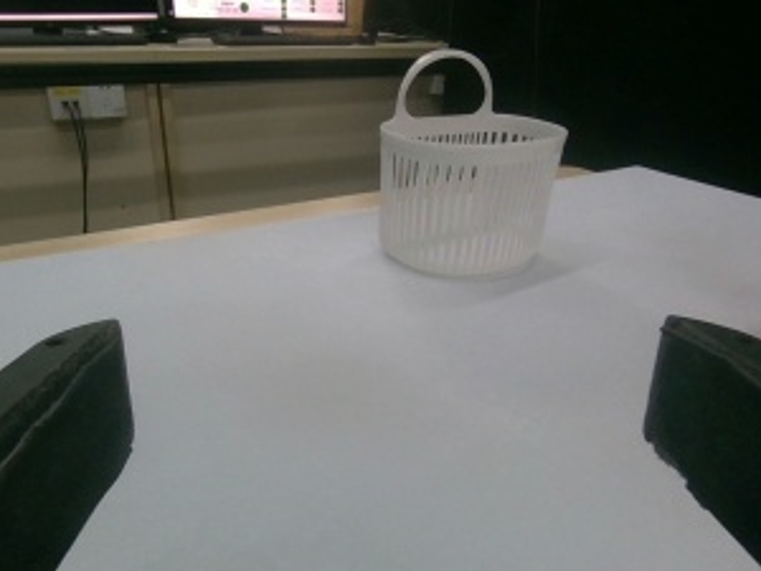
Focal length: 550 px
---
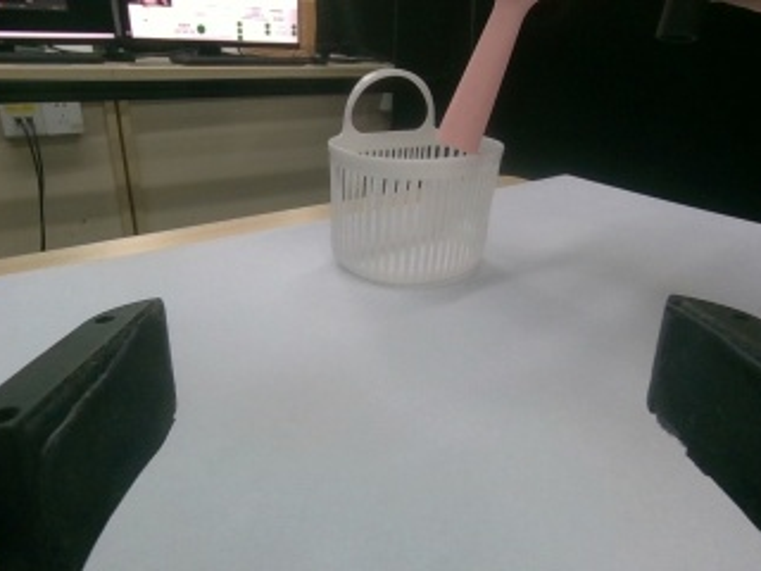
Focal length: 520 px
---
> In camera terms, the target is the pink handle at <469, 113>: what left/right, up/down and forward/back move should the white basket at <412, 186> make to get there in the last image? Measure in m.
right 0.039 m; up 0.052 m; forward 0.010 m
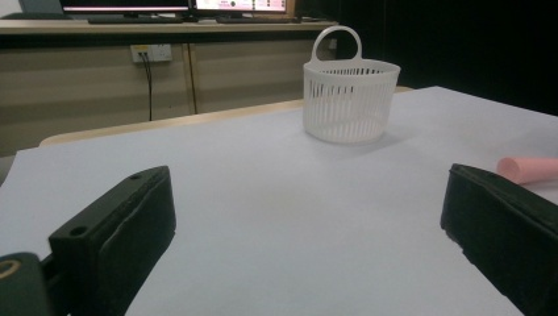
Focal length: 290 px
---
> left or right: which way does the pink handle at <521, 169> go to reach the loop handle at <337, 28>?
left
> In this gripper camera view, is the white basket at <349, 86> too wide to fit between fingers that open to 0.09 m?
yes
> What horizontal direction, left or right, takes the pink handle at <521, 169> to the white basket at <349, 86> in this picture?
left
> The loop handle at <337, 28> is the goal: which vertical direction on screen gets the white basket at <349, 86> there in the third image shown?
up
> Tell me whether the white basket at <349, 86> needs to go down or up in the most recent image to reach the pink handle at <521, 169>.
down
